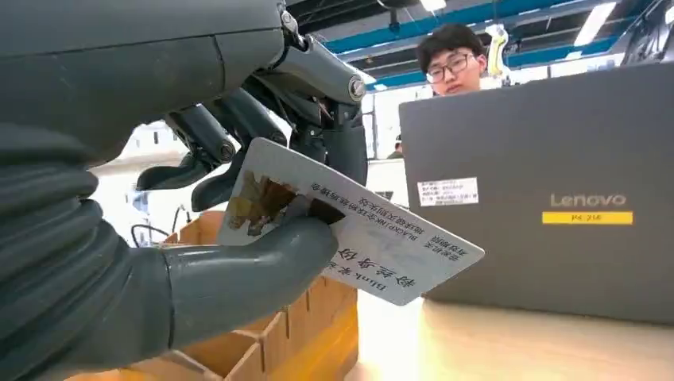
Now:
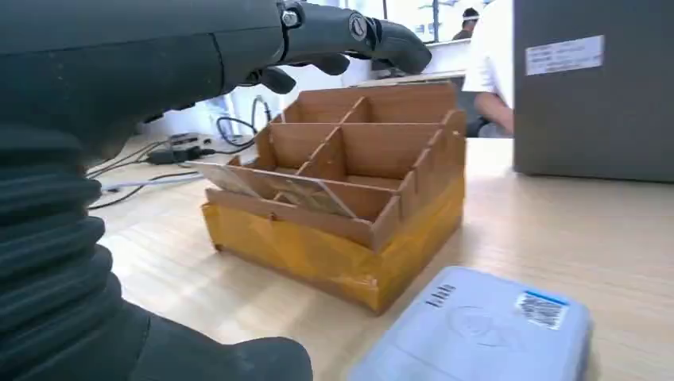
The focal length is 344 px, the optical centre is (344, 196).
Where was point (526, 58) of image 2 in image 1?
[419, 191]
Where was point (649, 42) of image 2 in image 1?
[512, 186]
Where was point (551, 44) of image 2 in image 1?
[437, 180]
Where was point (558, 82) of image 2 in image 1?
[447, 214]
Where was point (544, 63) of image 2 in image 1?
[434, 197]
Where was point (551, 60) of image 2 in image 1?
[439, 195]
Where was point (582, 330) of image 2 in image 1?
out of view
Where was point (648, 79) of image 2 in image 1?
[517, 217]
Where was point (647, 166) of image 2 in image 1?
[533, 295]
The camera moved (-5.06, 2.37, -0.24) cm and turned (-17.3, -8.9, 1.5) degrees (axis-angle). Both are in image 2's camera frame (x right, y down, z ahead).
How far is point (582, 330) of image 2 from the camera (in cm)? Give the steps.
Same point in image 1: out of view, so can't triangulate
Depth: about 16.8 cm
